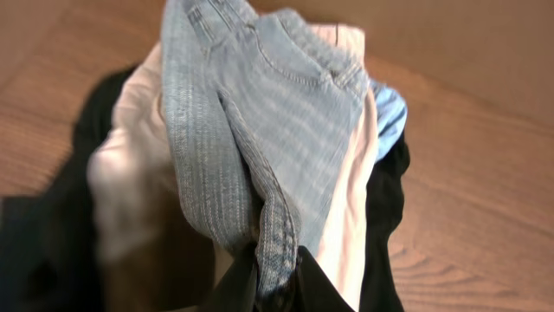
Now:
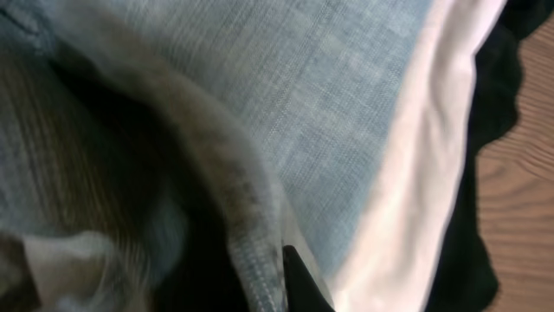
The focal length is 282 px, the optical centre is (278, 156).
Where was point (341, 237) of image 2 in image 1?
hidden
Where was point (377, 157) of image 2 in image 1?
[317, 227]
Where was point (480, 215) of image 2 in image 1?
[396, 280]
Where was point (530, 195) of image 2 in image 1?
[425, 268]
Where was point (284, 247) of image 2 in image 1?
on the gripper
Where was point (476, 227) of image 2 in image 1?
[392, 287]
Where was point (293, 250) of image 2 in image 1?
on the gripper
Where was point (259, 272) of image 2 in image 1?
on the gripper
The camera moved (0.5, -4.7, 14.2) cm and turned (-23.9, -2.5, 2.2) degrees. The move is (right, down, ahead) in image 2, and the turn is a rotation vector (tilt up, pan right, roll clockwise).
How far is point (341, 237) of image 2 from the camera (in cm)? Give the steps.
In image 1: hidden, so can't triangulate
Depth: about 12.4 cm
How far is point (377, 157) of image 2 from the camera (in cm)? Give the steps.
In image 1: (317, 227)
Lens distortion: small
Without the rotation = (317, 227) rotated by (23.9, 2.5, -2.2) degrees = (330, 106)
Shift in y = 106 - 157 = -51 px
Pixels from centre = 106 - 156 = -50 px
Depth = (focal length * move down - pixels from centre * move ahead) / shift = (282 * (-4.7) - (-50) * 14.2) / (-51) = (-1325.4 - (-710)) / (-51) = -615.4 / (-51) = 12.1 cm
